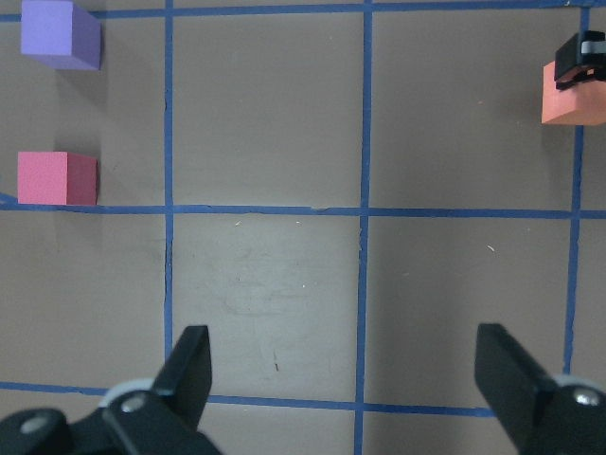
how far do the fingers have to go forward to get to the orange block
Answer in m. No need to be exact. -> 0.29 m
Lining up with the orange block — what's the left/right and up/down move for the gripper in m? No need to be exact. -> right 0.24 m / up 0.10 m
